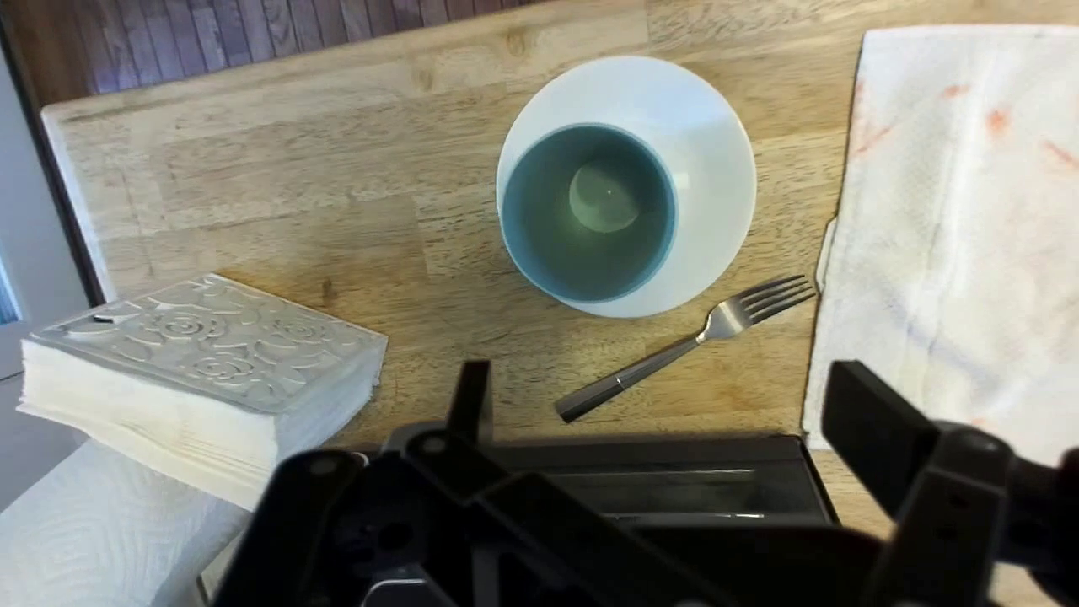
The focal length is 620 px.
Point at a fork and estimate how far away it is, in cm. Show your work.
Position in the image: (641, 371)
Edges: (555, 409), (807, 278)
Size in pixels = sqrt((807 - 555)^2 + (409 - 278)^2) = 284 px
Real size ≈ 20.6 cm
Depth = focal length * real size / size in pixels = 620 * 20.6 / 284 = 45.0 cm
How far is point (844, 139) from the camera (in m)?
0.397
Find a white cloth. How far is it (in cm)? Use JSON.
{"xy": [944, 252], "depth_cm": 40.2}
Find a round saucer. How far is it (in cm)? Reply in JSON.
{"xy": [716, 185], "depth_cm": 41.2}
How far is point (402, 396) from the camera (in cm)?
50.0
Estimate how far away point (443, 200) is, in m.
0.452
